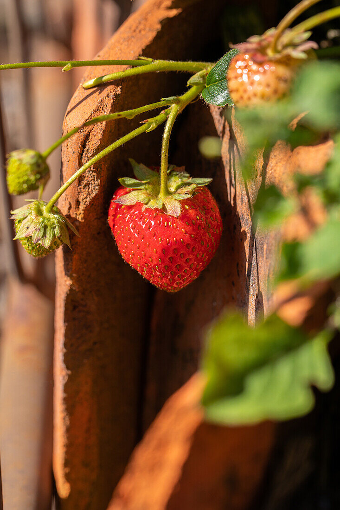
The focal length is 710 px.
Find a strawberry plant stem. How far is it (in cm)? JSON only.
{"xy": [107, 117], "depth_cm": 19.7}
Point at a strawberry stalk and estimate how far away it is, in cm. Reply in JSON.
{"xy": [136, 132], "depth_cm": 19.5}
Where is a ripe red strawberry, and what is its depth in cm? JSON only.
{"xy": [167, 234], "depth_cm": 20.3}
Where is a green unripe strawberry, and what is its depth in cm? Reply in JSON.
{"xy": [41, 228], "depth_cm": 19.7}
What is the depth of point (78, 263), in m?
0.225
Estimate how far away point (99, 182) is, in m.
0.215
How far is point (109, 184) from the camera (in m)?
0.221
